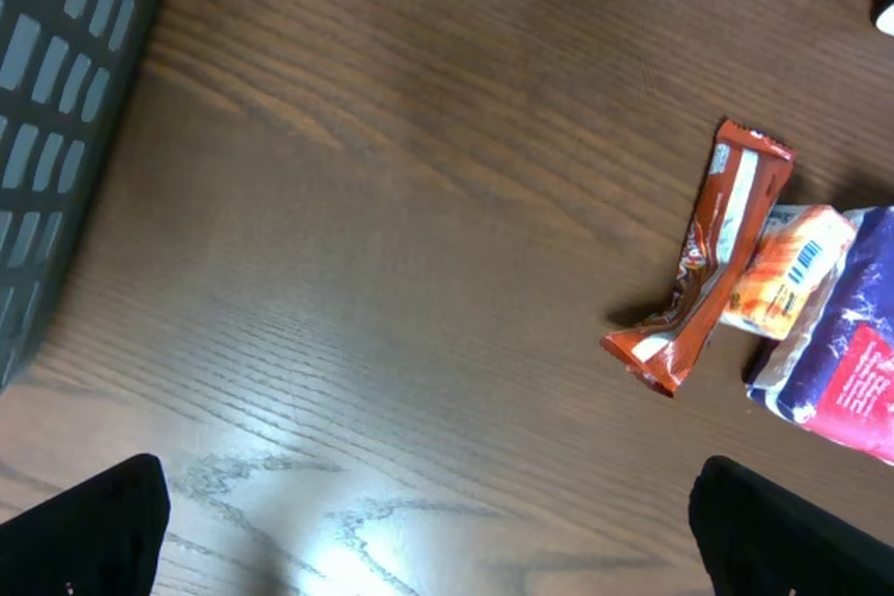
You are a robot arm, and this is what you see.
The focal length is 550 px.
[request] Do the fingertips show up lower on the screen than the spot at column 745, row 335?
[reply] Yes
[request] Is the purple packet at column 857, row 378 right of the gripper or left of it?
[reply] Right
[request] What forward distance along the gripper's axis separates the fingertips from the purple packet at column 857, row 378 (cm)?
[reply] 18 centimeters
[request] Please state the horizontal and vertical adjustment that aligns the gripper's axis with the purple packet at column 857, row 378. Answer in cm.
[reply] 24 centimeters right, then 10 centimeters down
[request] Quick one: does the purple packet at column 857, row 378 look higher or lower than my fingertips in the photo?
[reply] Higher
